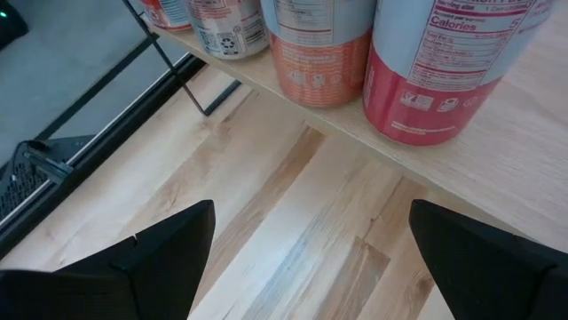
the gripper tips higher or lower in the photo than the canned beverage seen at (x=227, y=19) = lower
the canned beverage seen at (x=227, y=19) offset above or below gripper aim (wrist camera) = up: 0.08 meters
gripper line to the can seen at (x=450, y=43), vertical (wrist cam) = up: 0.06 meters
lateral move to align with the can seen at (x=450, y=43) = right: 0.05 meters
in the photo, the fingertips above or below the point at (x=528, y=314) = above
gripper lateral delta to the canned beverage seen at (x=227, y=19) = left: 0.05 meters
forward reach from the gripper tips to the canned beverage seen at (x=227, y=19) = 0.11 meters
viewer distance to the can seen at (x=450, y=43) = 0.11 meters
